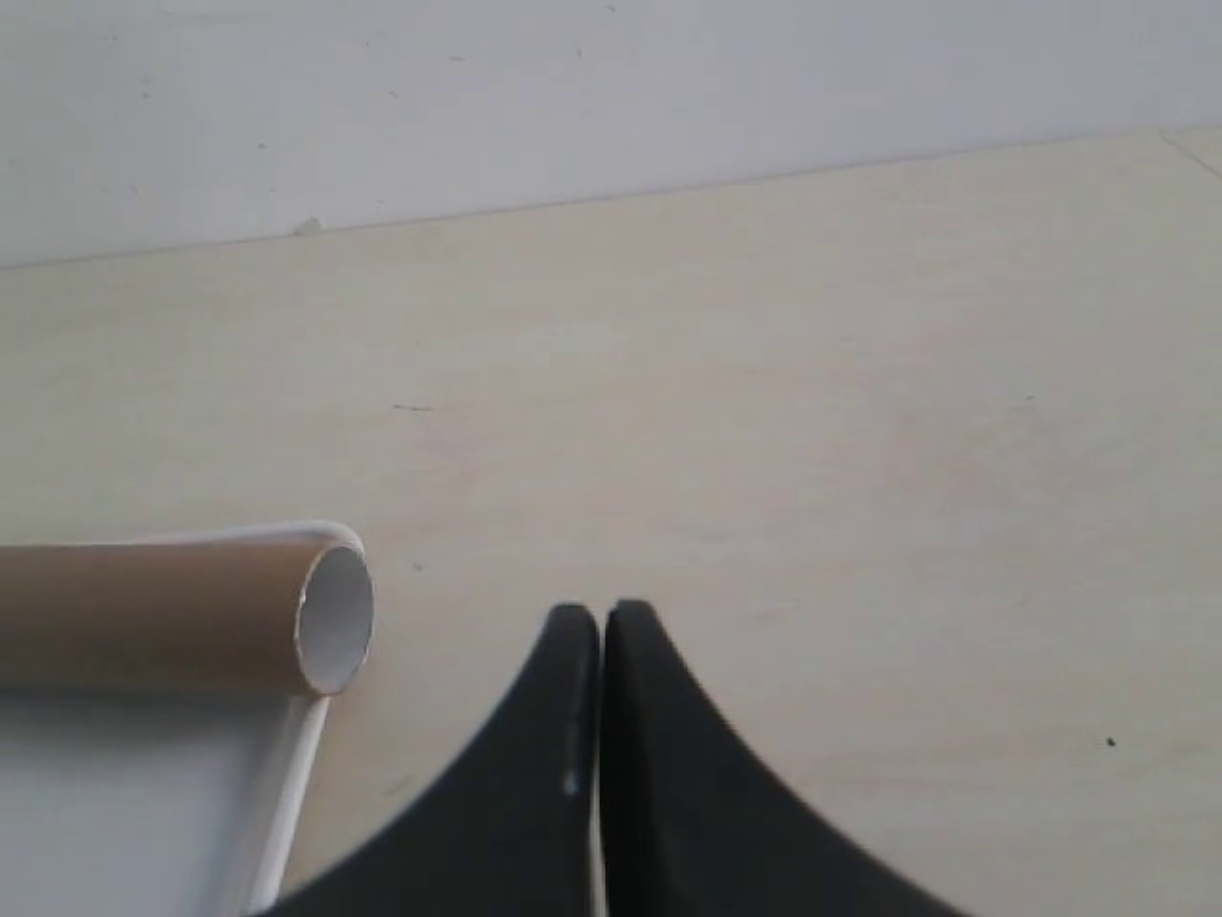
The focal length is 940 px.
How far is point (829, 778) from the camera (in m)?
0.288
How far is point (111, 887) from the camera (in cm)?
28.6
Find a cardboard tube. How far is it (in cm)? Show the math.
Pixel: (273, 612)
Edge pixels: (186, 543), (186, 690)
Size in the image = 690 - 543 = 147 px
Real size ≈ 4.8 cm
Distance = focal length * real size / size in the image = 940 * 4.8 / 147 = 30.7 cm
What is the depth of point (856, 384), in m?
0.448
